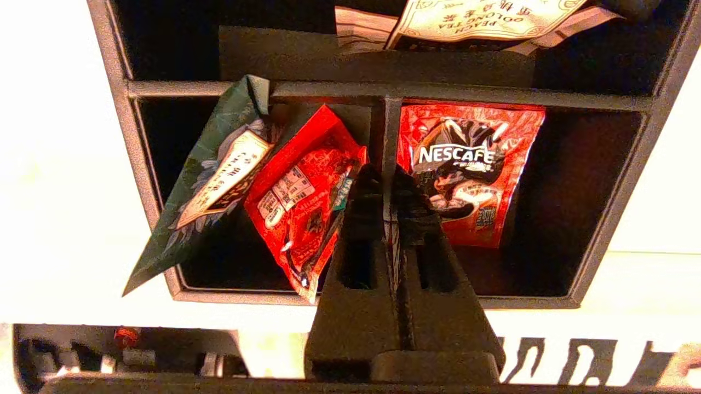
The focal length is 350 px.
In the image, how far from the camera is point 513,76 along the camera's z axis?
0.737ft

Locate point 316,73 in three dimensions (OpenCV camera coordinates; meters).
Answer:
(-0.023, -0.080, 0.225)

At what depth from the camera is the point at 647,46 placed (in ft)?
0.51

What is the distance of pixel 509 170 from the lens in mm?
218

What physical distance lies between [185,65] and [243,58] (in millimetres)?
45

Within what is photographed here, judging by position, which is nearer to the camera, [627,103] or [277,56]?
[627,103]

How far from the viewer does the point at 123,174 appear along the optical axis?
0.884 ft

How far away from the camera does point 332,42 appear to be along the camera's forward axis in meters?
0.22

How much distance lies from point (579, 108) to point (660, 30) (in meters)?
0.04

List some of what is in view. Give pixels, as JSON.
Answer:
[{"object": "green packet", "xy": [219, 174]}]

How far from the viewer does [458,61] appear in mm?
221

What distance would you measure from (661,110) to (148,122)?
0.765 ft

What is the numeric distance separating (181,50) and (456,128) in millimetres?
157

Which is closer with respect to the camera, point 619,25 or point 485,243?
point 619,25

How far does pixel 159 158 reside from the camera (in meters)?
0.17

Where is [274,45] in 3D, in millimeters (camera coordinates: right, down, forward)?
(-50, -97, 223)

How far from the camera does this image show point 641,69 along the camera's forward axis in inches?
6.20
